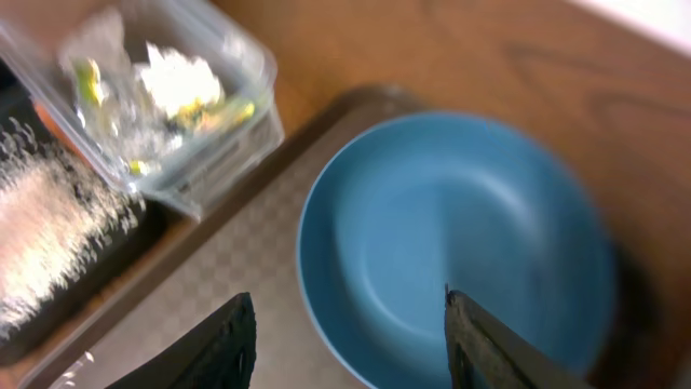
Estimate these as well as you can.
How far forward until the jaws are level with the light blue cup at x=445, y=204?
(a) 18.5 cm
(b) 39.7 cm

a

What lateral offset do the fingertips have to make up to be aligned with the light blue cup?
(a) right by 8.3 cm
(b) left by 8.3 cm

a

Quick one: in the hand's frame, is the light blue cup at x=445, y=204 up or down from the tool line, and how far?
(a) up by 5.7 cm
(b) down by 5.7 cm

b

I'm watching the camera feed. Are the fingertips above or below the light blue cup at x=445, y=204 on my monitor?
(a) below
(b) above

a

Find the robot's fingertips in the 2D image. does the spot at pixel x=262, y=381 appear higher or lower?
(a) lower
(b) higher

a

